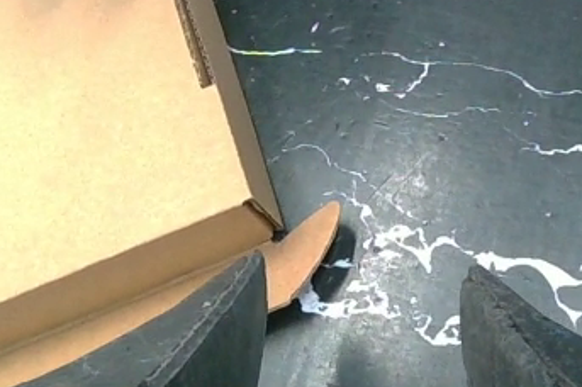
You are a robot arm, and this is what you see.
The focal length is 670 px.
Question: The thin brown corrugated-cardboard paper box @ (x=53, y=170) - right of the hand or not?
Answer: Nope

Question: Along the approach axis only, how far from the fingertips to the thin brown corrugated-cardboard paper box?
Answer: About 2.0 inches along the axis.

